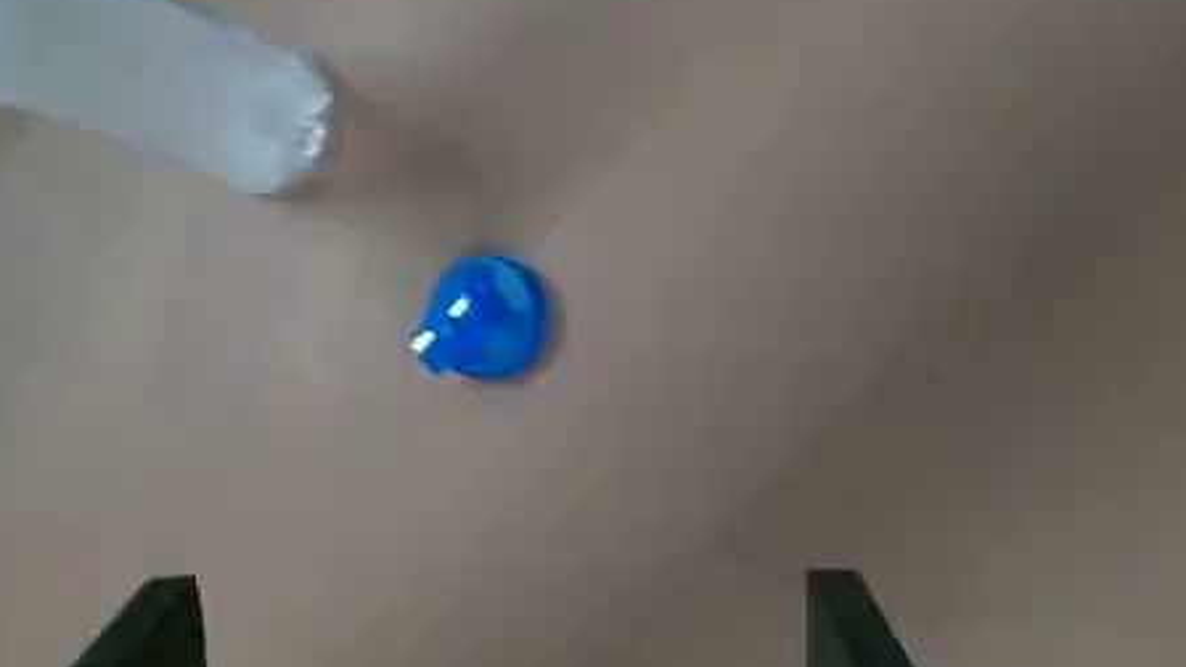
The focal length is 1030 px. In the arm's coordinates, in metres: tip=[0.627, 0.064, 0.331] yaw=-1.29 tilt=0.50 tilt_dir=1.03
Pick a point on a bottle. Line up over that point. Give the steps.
Bottle: at (67, 59)
Spot straight below the gripper: (815, 505)
Offset right in the picture ≈ -0.280 m
Offset up in the picture ≈ 0.190 m
Picture right, in the arm's axes = (cos(yaw), sin(yaw)) = (cos(-1.29), sin(-1.29)) = (0.277, -0.961)
Picture up, in the arm's axes = (-sin(yaw), cos(yaw)) = (0.961, 0.277)
Move = offset right * picture right + offset up * picture up = -0.280 * (0.277, -0.961) + 0.190 * (0.961, 0.277) = (0.105, 0.322) m
Target = tip + move = (0.627, 0.064) + (0.105, 0.322) = (0.732, 0.386) m
Length of the move = sqrt(0.105^2 + 0.322^2) = 0.339 m
Lined up to begin with (within 0.02 m)? 0.339 >= 0.02, so no
